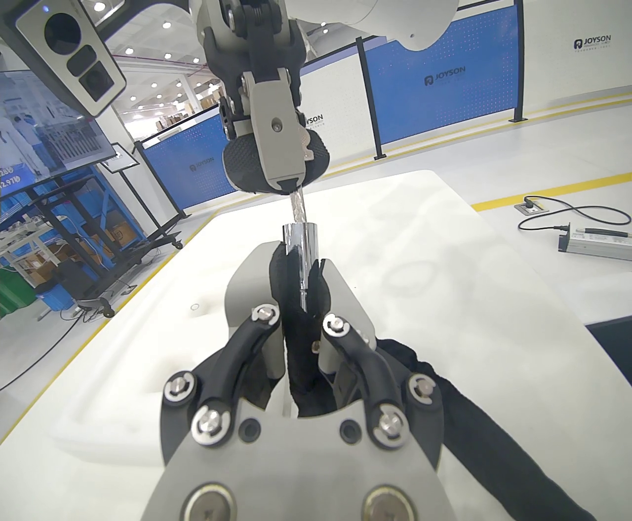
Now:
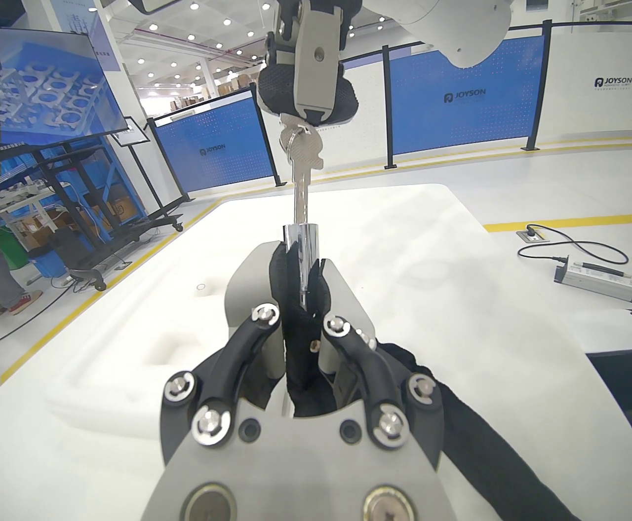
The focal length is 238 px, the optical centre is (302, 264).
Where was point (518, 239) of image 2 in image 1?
[517, 213]
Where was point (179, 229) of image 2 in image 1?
[179, 246]
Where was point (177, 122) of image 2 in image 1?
[164, 141]
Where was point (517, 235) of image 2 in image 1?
[516, 209]
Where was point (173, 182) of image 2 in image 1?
[168, 201]
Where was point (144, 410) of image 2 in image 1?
[146, 440]
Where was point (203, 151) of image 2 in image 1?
[193, 167]
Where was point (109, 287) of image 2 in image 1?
[116, 313]
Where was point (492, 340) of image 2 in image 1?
[491, 325]
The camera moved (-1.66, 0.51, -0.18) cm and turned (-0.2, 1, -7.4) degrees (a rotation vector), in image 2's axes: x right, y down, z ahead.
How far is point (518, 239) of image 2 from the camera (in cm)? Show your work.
Match in image 1: (517, 213)
Lens distortion: too large to triangulate
Estimated depth ≈ 123.0 cm
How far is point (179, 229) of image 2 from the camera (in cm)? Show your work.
Match in image 1: (179, 246)
Lens distortion: small
Without the rotation = (179, 246) rotated by (0.2, -1, 7.4) degrees = (177, 229)
Shift in x = 177 − 179 = -2 px, too small to triangulate
Estimated depth ≈ 250.7 cm
